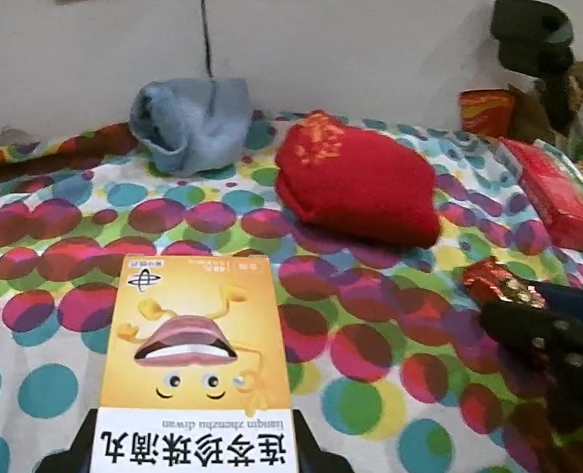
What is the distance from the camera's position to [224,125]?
241mm

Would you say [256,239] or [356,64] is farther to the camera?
[356,64]

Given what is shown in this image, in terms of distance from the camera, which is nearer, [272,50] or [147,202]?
[147,202]

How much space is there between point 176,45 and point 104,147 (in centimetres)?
9.4

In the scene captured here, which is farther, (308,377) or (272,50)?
(272,50)

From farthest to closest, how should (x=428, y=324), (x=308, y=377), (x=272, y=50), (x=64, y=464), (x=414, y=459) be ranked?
1. (x=272, y=50)
2. (x=428, y=324)
3. (x=308, y=377)
4. (x=414, y=459)
5. (x=64, y=464)

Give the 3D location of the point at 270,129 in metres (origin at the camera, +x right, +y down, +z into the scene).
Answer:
(-0.012, -0.075, 0.277)

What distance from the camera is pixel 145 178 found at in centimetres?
24.0

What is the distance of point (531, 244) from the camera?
0.758 ft

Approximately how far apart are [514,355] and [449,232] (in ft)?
0.290

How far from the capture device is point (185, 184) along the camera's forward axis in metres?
0.238

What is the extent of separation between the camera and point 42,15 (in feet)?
0.699

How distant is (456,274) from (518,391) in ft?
0.237

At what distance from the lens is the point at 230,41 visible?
0.913 feet

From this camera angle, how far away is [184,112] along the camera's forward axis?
222 millimetres

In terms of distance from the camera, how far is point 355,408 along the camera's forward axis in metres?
0.138

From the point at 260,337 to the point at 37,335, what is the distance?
10.0cm

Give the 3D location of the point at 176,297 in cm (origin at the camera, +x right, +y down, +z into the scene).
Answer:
(-3.5, 1.8, 11.8)

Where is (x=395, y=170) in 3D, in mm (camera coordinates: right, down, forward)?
(54, -35, 203)

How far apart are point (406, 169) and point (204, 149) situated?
116 mm

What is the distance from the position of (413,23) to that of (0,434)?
396 millimetres

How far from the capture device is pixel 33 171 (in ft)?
0.769

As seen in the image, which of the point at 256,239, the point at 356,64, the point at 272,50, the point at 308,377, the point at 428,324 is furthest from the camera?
the point at 356,64
